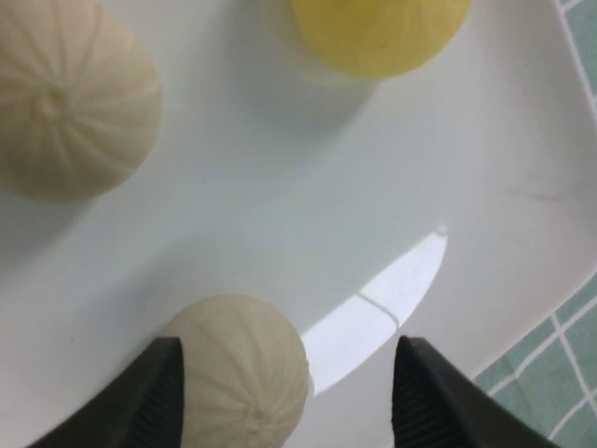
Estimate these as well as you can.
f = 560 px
estimated 3D distance, point <530, 143> to point <45, 135> = 17.8 cm
proximity winner point <530, 143> vs point <45, 135> = point <45, 135>
nearest pick (point <209, 119>, point <411, 140>) = point <209, 119>
point <61, 76> camera range = 12.6 cm
